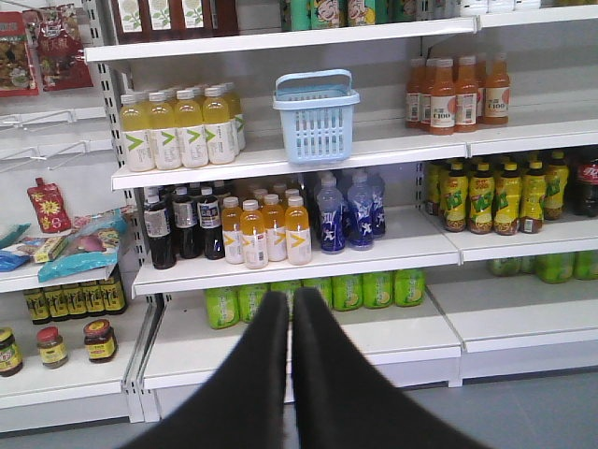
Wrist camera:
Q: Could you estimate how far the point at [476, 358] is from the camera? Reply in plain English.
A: 1.29m from the camera.
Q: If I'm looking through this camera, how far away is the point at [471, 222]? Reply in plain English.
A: The depth is 1.26m.
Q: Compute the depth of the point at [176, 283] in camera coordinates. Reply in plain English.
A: Approximately 1.14m.
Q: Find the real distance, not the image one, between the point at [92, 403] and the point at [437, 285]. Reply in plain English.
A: About 1.08m.
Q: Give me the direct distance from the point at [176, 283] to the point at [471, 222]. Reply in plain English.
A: ~0.80m
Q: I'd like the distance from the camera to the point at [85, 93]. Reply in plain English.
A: The camera is 1.39m from the point at [85, 93].
